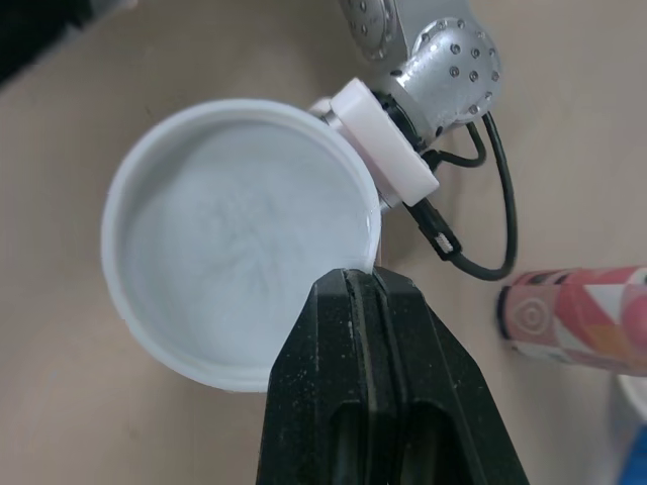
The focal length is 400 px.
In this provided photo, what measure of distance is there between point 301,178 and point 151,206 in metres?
0.039

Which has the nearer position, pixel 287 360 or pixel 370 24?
pixel 287 360

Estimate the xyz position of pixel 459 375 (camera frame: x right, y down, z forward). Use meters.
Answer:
(0.021, 0.021, 0.062)

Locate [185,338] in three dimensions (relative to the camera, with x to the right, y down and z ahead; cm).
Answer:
(-3.5, 2.4, 9.9)

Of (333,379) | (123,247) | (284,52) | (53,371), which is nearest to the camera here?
(333,379)

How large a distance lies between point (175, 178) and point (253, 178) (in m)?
0.019

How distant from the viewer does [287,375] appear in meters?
0.062

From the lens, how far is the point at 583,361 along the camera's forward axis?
0.242 meters

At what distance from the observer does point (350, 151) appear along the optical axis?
0.327ft

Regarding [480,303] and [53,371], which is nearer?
[53,371]

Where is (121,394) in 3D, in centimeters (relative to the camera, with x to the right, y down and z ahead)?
(-10.7, 7.9, 20.6)

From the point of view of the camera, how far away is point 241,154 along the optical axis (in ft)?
0.335

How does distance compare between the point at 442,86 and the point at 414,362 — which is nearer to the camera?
the point at 414,362

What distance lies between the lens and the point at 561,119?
12.92 inches

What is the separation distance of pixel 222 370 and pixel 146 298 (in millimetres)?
26

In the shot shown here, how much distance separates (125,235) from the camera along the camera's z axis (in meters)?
0.095

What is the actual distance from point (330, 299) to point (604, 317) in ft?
0.713

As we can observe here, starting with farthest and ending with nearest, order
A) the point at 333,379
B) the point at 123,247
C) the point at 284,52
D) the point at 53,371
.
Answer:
the point at 284,52, the point at 53,371, the point at 123,247, the point at 333,379

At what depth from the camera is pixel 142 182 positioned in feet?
0.313

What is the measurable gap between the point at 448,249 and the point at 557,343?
0.139m

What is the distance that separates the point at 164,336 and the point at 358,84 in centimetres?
9.1

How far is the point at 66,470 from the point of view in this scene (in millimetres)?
195

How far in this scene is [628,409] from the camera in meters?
0.335
